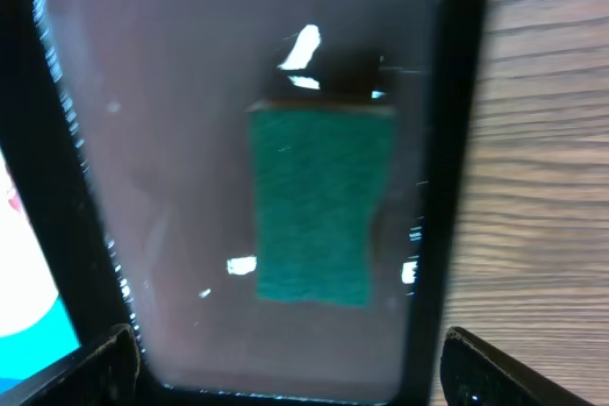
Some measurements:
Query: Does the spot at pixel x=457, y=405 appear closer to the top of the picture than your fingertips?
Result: no
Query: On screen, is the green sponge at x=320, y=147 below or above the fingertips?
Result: above
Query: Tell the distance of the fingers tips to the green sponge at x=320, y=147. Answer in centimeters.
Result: 10.6
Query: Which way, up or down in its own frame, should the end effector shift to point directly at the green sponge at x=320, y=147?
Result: up
